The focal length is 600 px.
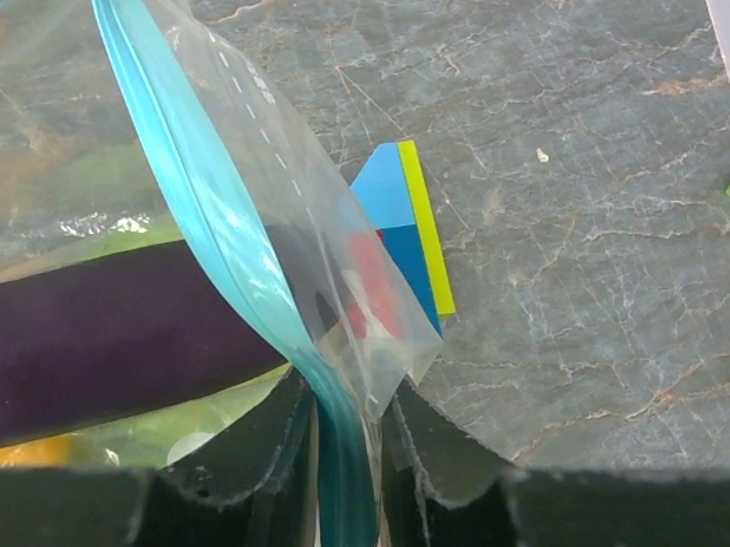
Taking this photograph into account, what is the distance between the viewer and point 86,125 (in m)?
0.341

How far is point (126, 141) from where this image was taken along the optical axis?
345 millimetres

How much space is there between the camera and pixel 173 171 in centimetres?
11.4

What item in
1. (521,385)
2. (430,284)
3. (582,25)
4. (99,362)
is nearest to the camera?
(99,362)

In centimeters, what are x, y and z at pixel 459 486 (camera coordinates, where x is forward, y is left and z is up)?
(7.0, -1.1, -2.5)

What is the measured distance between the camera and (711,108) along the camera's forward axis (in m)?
0.406

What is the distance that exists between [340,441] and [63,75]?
31.6 centimetres

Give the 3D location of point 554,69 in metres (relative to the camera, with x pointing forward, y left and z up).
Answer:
(0.393, -0.123, 0.131)

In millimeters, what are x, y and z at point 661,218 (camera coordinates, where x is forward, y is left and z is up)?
(371, -182, 34)

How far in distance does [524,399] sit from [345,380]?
22.7cm

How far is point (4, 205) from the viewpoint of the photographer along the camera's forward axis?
12.69 inches

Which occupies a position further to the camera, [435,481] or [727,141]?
[727,141]

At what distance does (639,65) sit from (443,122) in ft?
0.489

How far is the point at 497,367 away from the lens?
12.71 inches

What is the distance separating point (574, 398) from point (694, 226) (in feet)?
0.463

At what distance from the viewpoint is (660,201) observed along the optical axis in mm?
375

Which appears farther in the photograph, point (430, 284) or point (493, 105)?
point (493, 105)

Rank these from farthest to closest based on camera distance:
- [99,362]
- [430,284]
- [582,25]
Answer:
[582,25] > [430,284] > [99,362]

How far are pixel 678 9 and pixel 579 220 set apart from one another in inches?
7.57

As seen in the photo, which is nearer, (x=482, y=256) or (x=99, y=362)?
(x=99, y=362)

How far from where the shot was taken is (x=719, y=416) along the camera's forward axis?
0.336 meters

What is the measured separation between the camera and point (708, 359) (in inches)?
13.63

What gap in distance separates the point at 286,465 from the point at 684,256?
0.354 m
